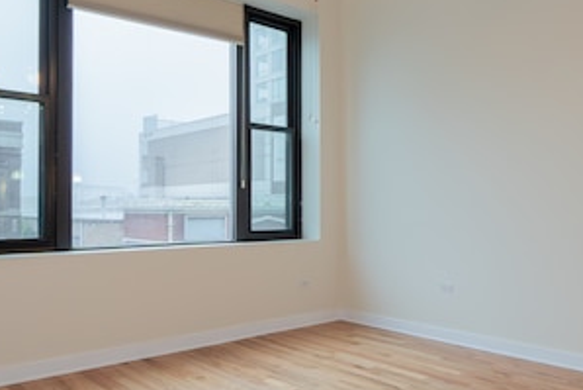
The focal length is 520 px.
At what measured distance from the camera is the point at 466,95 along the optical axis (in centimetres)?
422

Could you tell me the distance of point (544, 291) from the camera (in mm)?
3718

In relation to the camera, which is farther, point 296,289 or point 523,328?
point 296,289

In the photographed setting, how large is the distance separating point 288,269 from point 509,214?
203cm

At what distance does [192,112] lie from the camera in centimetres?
463

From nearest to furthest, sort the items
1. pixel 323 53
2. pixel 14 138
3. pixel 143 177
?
pixel 14 138 → pixel 143 177 → pixel 323 53

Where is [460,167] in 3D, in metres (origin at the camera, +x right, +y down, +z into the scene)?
(1.43, -0.23, 4.25)

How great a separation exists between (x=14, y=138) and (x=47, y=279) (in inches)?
39.4

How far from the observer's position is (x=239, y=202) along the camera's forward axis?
480 centimetres

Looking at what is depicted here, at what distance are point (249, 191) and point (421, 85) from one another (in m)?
1.84

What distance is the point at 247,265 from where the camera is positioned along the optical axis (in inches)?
180

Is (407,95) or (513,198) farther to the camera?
(407,95)

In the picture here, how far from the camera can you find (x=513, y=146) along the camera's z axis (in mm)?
3916

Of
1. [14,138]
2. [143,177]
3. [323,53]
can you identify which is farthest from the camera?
[323,53]

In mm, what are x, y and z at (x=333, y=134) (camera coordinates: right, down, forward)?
(440, -612, 5228)

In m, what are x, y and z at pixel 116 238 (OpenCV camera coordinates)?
(-1.36, 0.34, 4.13)

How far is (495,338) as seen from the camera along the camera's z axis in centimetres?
398

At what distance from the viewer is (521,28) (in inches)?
153

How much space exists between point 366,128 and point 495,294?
198cm

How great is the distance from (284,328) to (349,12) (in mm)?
3150

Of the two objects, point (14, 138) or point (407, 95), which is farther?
point (407, 95)

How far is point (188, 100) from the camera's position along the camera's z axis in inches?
182

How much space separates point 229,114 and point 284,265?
4.90 ft
